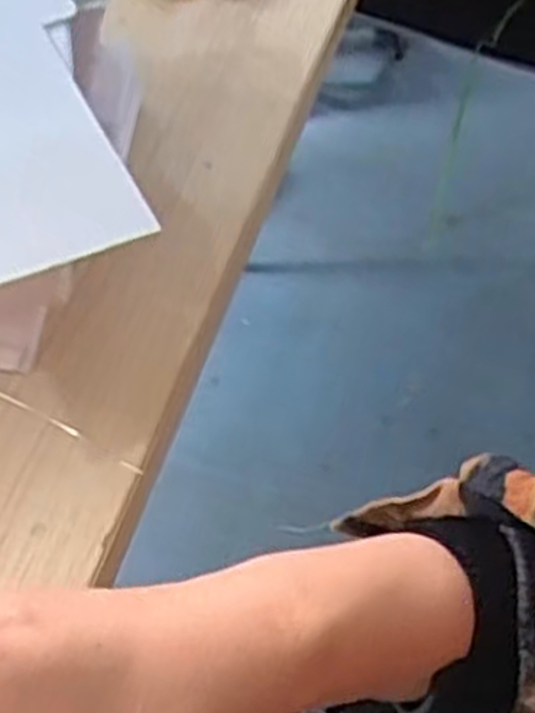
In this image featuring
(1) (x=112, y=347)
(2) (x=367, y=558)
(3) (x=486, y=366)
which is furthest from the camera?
(3) (x=486, y=366)

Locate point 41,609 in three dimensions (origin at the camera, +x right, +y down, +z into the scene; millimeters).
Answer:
(-61, 68, 261)

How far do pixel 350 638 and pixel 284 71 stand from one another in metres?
0.346

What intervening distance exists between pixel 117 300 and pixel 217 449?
0.889 meters

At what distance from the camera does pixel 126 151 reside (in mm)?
498

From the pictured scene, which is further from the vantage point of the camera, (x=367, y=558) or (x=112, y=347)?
(x=112, y=347)

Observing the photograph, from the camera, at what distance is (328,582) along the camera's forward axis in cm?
28.6

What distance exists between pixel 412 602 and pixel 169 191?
0.259m

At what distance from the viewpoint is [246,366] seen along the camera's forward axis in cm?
138.7

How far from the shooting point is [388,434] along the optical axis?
133.3 centimetres

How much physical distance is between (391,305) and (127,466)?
111.5cm

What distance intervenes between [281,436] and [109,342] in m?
0.904

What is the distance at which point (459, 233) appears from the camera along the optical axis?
5.190ft

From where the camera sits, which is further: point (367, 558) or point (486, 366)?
point (486, 366)

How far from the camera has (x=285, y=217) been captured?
160.5cm

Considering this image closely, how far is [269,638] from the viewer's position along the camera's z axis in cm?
26.5

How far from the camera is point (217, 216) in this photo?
467mm

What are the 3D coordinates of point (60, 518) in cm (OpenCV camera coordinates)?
(-7.9, 6.1, 37.1)

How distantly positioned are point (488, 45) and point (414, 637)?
93.6 centimetres

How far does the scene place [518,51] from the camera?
1.116 m

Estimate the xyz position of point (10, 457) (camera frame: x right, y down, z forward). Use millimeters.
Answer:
(-101, 40, 388)

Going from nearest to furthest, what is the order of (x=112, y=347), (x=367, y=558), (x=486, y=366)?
1. (x=367, y=558)
2. (x=112, y=347)
3. (x=486, y=366)
